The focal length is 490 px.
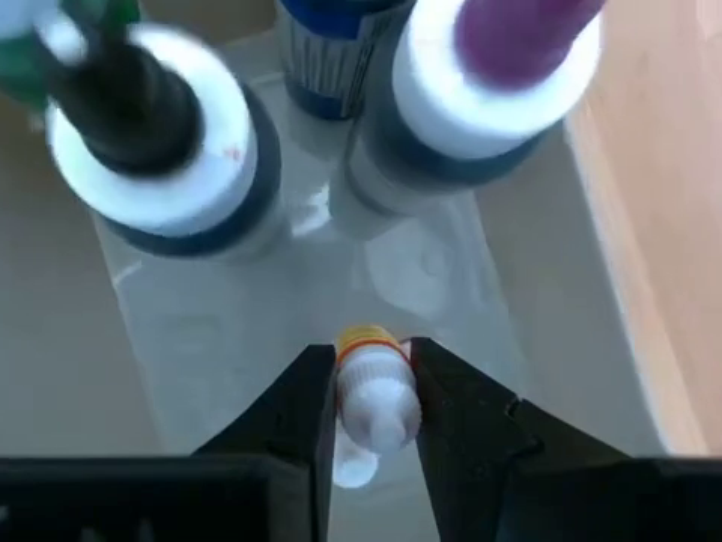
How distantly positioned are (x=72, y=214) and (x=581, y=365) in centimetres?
15.6

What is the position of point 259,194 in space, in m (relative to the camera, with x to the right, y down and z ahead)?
(-0.016, -0.012, 0.077)

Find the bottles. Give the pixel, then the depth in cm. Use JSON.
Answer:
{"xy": [166, 143], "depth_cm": 5.8}

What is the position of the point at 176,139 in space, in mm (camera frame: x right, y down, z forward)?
(-23, -16, 59)

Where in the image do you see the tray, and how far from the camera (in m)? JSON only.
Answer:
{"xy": [6, 331], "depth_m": 0.101}

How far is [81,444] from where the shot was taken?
0.382ft

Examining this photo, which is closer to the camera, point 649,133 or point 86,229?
point 86,229

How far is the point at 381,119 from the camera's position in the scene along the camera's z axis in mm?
83

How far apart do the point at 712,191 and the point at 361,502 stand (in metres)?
0.164

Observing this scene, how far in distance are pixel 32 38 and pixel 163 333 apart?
0.103 metres

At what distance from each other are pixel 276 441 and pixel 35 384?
7.8 cm

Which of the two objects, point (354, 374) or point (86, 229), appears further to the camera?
point (86, 229)

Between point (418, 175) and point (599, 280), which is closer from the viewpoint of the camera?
point (418, 175)

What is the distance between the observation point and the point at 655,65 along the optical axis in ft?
0.585

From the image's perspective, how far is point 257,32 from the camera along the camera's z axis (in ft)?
0.517

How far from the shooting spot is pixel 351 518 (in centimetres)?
16.4

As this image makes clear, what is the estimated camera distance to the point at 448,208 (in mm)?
168

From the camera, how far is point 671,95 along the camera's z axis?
7.04 inches

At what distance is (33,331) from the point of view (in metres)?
0.110

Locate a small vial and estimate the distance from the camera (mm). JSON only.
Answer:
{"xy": [373, 395], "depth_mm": 84}
